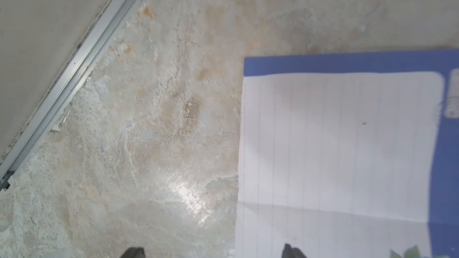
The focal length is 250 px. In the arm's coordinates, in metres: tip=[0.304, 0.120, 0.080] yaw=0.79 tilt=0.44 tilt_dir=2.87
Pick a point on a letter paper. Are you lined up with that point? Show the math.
Letter paper: pixel (340, 171)
Where the gripper would land: (236, 189)
Gap right in the image ≈ 0.061 m
Gap up in the image ≈ 0.017 m
Image right, in the arm's axes = (cos(yaw), sin(yaw)) = (cos(0.79), sin(0.79)) = (0.704, 0.710)
Image up, in the arm's axes = (-sin(yaw), cos(yaw)) = (-0.710, 0.704)
Move = gap right × image right + gap up × image up = 0.061 × (0.704, 0.710) + 0.017 × (-0.710, 0.704) = (0.031, 0.055) m
Target = tip + move = (0.304, 0.120) + (0.031, 0.055) = (0.335, 0.175) m
Distance to move = √(0.031² + 0.055²) = 0.063 m
Lined up (within 0.02 m)? 0.063 ≥ 0.02, so no
